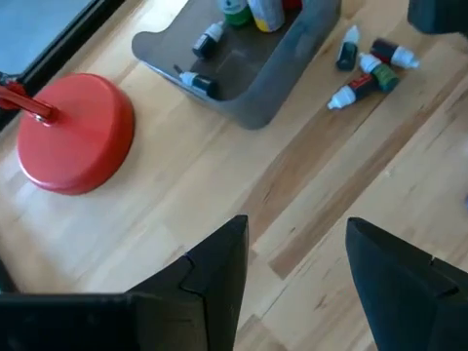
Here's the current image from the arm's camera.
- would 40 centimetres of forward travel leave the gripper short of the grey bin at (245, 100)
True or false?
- false
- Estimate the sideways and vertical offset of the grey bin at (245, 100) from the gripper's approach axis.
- The gripper should go 1.4 inches to the left and 1.0 inches up.
